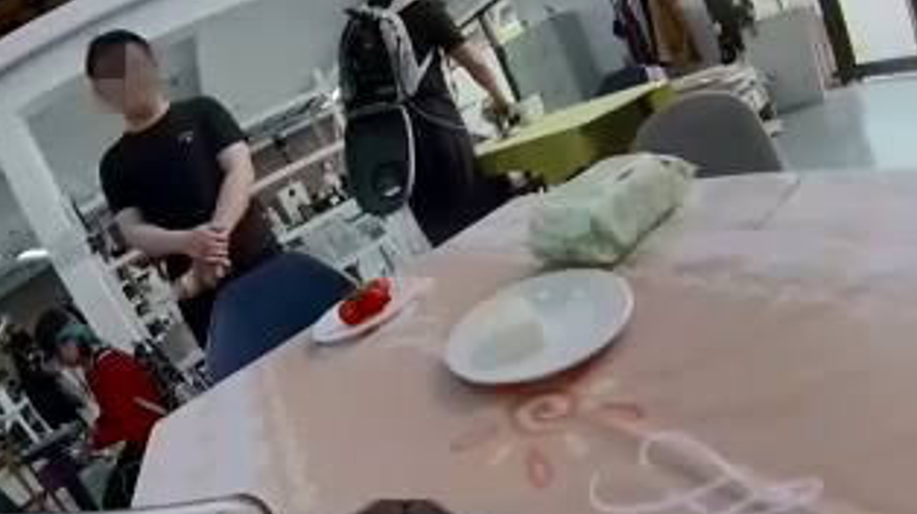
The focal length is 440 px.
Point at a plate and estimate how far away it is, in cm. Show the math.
Position in the image: (550, 322)
Endpoints: (451, 367), (630, 287)
Span in the image = √((630 - 451)² + (367 - 287)²) = 196 px
Actual span ≈ 15.1 cm
Depth = focal length × actual span / span in the image = 440 × 15.1 / 196 = 33.9 cm
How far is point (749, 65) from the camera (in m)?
2.786
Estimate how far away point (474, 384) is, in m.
0.312
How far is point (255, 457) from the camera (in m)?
0.352
